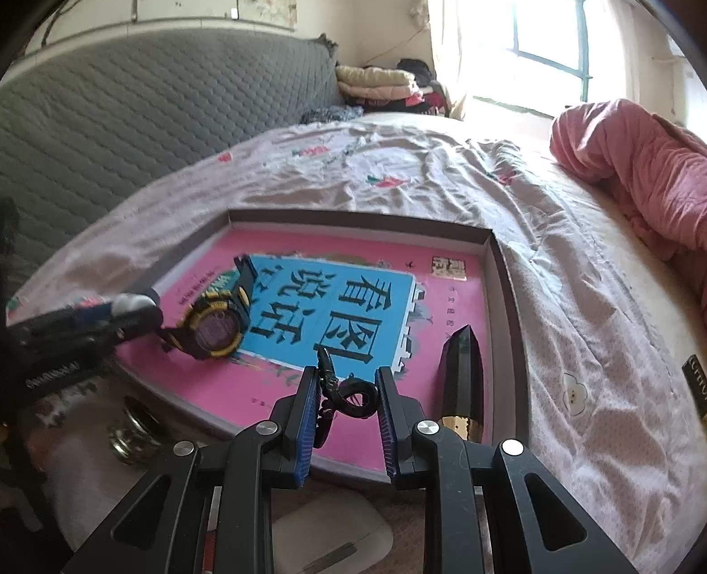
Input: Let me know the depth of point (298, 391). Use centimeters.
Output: Approximately 9.3 centimeters.
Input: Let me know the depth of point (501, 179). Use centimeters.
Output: Approximately 45.4 centimeters.
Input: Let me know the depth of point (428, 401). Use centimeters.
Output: Approximately 13.9 centimeters.
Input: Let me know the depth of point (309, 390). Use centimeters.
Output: Approximately 9.7 centimeters.
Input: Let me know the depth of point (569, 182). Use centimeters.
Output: Approximately 53.7 centimeters.
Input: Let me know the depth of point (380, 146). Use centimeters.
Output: Approximately 59.0 centimeters.
